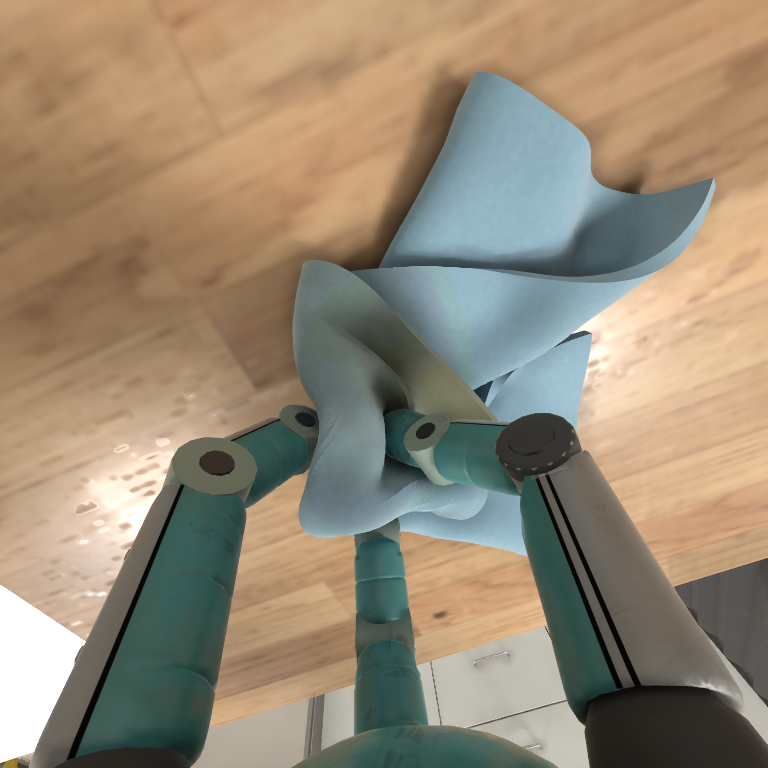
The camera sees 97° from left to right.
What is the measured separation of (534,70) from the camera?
0.356ft

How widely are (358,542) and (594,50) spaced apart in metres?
0.178

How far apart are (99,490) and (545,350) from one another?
210 mm

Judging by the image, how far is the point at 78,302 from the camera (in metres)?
0.128

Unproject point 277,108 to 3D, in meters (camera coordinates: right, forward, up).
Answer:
(-0.034, 0.108, 0.087)

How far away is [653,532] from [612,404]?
10.6 cm

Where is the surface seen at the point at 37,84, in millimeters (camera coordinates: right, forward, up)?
(-103, 101, 89)

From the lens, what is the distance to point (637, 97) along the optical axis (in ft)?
0.372

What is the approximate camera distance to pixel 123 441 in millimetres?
155

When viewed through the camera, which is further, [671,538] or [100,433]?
[671,538]

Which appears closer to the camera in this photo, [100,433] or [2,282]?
[2,282]

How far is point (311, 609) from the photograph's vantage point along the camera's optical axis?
217 millimetres

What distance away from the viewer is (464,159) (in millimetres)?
102

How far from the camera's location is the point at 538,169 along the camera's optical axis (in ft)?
0.330

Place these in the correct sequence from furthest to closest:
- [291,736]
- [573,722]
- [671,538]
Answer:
[291,736] → [573,722] → [671,538]

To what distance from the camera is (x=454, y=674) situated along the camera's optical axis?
147.2 cm

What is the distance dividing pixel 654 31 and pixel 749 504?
247mm

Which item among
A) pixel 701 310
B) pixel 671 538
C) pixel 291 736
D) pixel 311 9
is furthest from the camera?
pixel 291 736

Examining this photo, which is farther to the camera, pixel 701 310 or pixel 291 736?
pixel 291 736

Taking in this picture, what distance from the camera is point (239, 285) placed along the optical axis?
0.426ft

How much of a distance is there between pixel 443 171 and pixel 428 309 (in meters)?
0.042

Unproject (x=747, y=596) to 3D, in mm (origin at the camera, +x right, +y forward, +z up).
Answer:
(482, 453, -282)

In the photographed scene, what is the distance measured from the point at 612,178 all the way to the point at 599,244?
0.024 m
